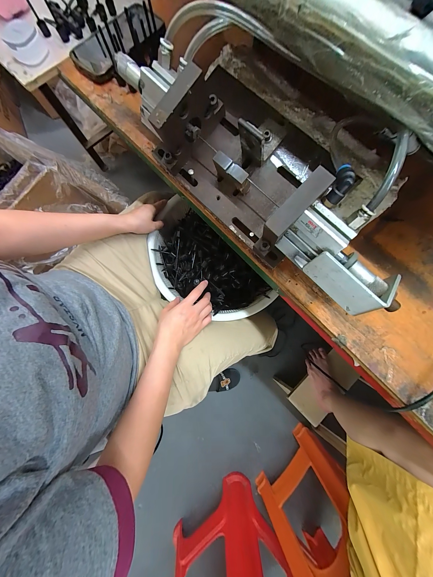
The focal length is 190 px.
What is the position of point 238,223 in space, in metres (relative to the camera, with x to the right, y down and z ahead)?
(0.030, -0.090, 0.260)

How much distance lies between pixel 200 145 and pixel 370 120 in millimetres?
232

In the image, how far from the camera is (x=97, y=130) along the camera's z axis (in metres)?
0.98

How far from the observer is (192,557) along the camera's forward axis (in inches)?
27.18

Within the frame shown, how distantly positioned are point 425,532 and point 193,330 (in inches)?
19.40

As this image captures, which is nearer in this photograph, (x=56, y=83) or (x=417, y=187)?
(x=417, y=187)

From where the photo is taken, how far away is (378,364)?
0.816 ft

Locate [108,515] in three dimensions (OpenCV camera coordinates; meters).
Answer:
(-0.098, 0.205, 0.170)

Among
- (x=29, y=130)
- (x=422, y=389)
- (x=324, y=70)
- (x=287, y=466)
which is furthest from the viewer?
(x=29, y=130)

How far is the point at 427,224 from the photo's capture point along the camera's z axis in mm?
276

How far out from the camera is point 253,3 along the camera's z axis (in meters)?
0.17

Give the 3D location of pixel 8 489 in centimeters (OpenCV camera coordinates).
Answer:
(-13.5, 13.0, 12.2)

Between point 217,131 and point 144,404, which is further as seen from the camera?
point 144,404

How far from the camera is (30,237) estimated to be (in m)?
0.31

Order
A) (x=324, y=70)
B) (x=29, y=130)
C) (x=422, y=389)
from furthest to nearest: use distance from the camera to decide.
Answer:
(x=29, y=130) → (x=422, y=389) → (x=324, y=70)

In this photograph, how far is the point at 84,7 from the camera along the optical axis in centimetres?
34.4

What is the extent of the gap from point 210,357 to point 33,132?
1903 mm

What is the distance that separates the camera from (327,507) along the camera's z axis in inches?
33.77

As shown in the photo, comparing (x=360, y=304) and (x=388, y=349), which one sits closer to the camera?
(x=360, y=304)

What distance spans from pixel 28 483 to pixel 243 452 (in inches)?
40.15

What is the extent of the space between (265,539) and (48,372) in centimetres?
104.2

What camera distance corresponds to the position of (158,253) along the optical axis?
0.48 m

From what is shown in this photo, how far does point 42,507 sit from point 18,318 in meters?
0.15
